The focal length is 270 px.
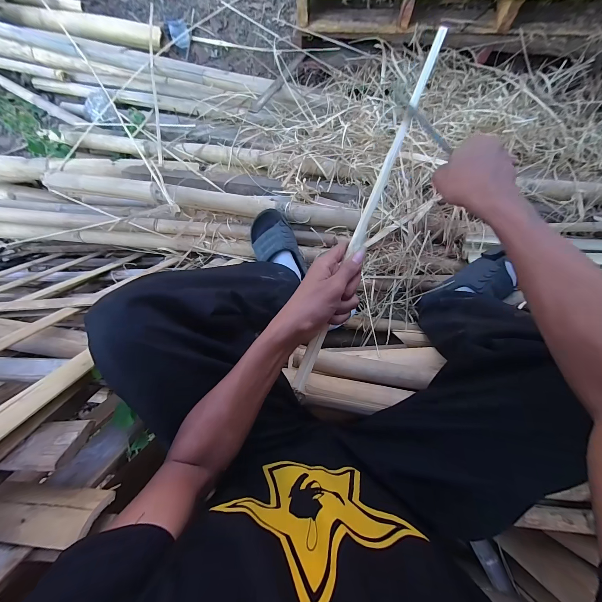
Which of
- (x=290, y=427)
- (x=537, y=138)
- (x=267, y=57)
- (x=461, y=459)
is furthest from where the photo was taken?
(x=267, y=57)

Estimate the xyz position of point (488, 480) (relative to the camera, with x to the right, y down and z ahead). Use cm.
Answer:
(21.8, 20.8, 30.9)

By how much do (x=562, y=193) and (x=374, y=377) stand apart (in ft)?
2.152

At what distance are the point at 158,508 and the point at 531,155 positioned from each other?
102.0 cm

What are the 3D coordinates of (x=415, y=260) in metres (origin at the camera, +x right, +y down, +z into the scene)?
(0.282, -0.100, 0.656)

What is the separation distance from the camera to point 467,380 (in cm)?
35.0

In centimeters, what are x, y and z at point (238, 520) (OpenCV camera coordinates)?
(-5.4, 19.0, 23.0)

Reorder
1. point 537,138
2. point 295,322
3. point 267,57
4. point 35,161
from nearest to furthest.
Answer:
1. point 295,322
2. point 537,138
3. point 35,161
4. point 267,57

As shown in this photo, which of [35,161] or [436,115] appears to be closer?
[436,115]

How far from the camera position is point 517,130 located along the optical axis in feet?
2.231

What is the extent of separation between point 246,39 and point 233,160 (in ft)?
2.586

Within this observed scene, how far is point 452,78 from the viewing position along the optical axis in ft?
2.877

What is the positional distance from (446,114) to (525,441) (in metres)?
0.833

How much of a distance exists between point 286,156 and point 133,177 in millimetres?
467

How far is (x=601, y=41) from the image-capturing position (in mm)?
779

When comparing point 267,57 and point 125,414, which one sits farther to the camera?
point 267,57

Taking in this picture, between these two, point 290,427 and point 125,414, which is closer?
point 125,414

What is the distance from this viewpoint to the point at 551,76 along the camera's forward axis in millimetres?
836

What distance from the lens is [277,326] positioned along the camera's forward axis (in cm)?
30.2

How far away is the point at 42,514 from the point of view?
0.262 metres

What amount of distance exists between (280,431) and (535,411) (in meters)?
0.333

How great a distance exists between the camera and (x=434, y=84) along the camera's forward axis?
0.872 m

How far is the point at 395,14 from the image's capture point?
0.856 meters
